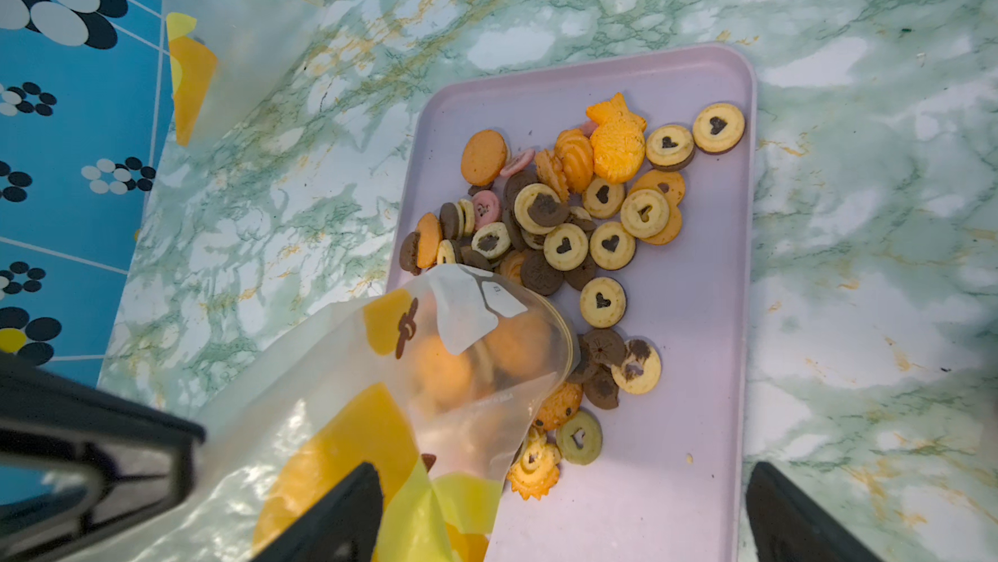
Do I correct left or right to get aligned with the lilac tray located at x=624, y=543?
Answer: right
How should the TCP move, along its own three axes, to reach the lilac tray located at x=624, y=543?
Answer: Right 40 mm, then down 142 mm, then forward 68 mm.
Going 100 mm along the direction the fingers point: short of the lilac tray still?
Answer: Nope.
